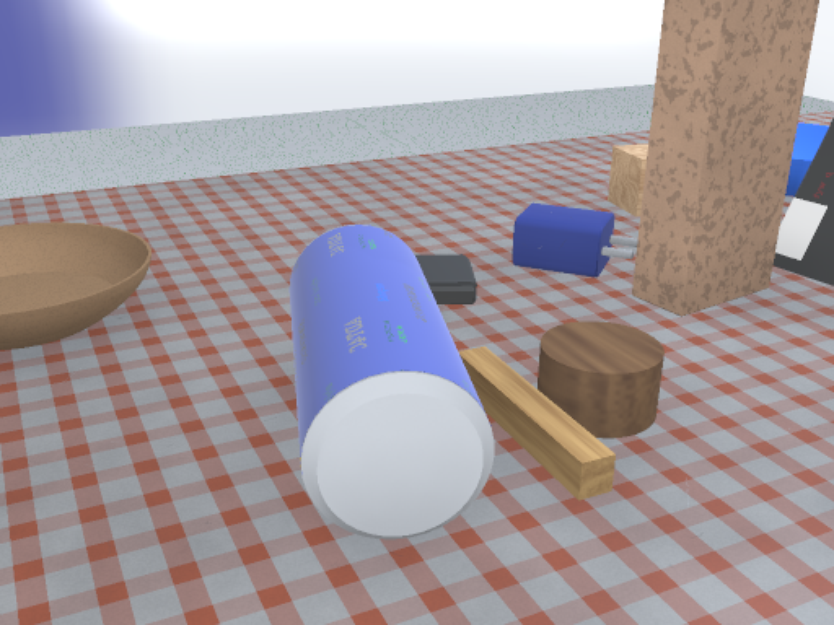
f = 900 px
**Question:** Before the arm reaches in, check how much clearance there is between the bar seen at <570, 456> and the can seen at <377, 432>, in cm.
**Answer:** approx. 1.0 cm

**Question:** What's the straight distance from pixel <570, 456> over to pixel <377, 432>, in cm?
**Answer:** approx. 6.9 cm

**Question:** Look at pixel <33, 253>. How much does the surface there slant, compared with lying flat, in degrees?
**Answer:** approx. 46 deg

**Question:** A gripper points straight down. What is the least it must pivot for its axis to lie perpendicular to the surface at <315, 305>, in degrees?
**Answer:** approx. 46 deg

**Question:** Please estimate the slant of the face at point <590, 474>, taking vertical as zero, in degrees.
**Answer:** approx. 0 deg

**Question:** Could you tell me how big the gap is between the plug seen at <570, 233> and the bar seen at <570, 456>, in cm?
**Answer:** approx. 11.8 cm

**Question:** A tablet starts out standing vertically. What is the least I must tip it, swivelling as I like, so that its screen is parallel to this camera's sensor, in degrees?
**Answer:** approx. 23 deg

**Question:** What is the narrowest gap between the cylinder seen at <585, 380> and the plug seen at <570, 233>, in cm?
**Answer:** approx. 10.6 cm

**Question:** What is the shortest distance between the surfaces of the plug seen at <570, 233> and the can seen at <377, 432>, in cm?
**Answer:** approx. 10.0 cm

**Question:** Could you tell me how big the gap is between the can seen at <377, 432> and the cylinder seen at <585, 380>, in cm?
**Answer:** approx. 3.2 cm

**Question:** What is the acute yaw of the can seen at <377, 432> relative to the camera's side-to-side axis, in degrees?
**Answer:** approx. 81 deg

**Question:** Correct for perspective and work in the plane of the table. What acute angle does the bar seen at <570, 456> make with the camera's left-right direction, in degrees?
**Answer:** approx. 65 deg

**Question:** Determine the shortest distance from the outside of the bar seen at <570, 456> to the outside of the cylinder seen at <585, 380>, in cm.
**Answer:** approx. 0.5 cm

